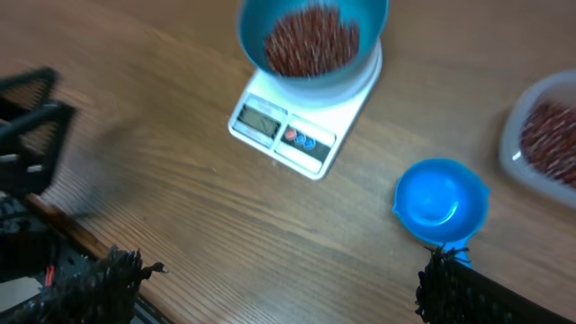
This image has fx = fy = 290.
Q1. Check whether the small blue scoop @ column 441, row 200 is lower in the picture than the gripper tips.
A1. no

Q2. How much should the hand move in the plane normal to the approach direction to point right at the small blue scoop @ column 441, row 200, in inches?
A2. right by 7.1 inches, down by 4.4 inches

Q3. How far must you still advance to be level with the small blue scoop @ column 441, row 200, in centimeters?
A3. 21.8 centimeters

